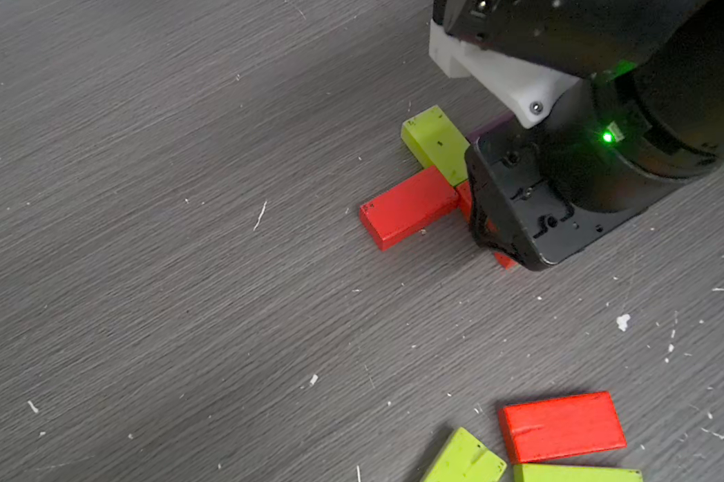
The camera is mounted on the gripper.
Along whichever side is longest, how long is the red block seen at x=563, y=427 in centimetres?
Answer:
6.1
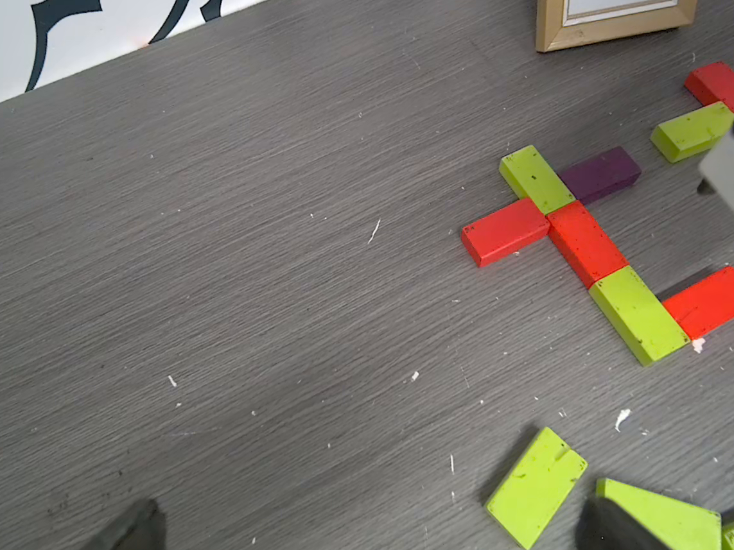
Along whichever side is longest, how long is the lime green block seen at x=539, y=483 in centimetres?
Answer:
5.8
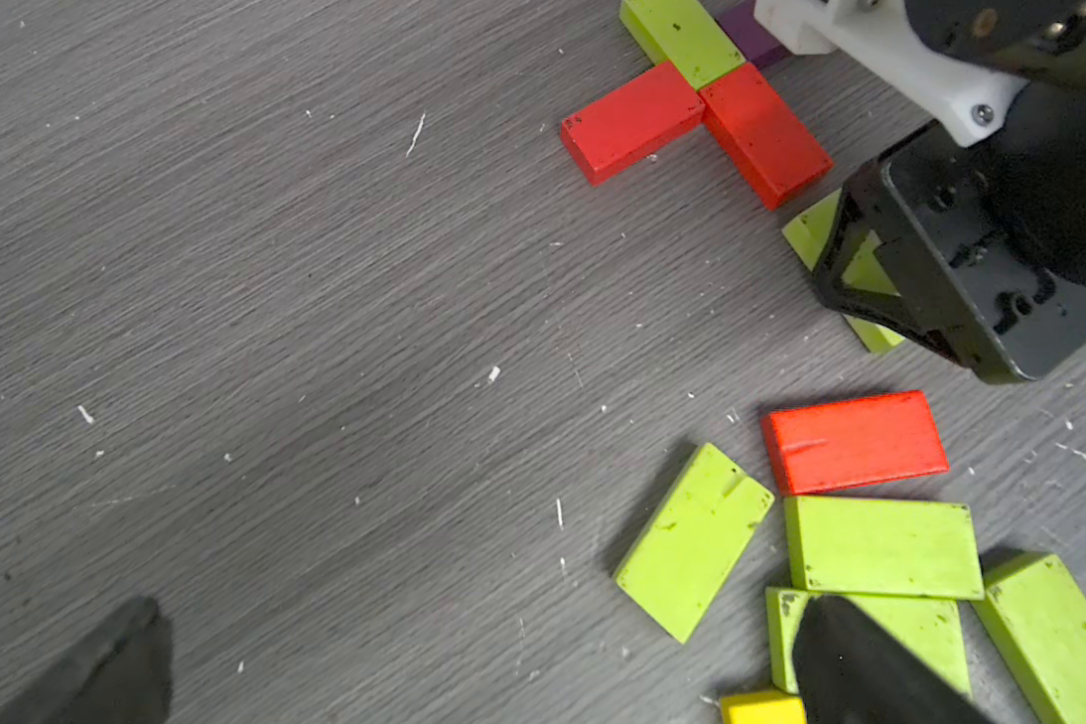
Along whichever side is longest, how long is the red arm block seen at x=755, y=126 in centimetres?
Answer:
5.9
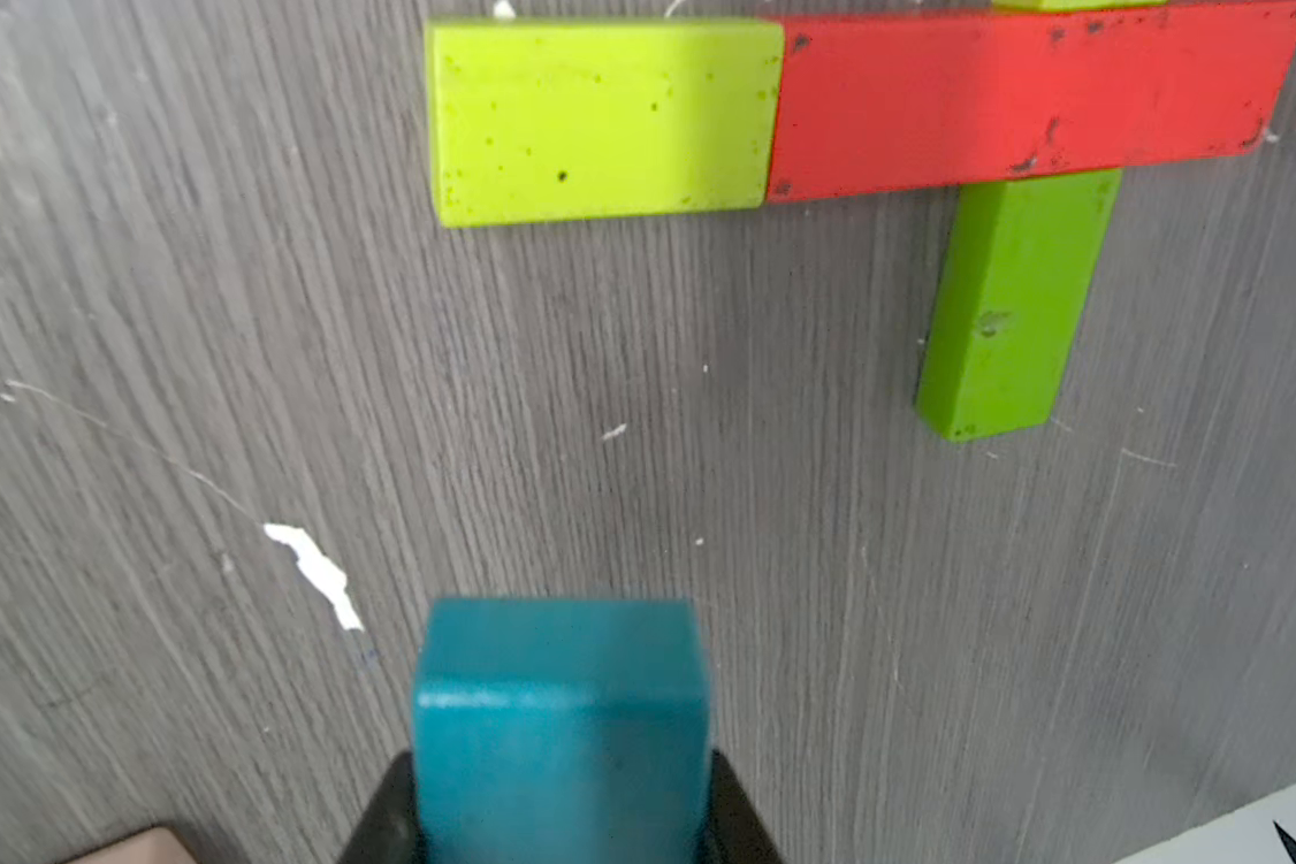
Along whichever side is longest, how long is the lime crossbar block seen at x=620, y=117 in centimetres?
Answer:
6.0
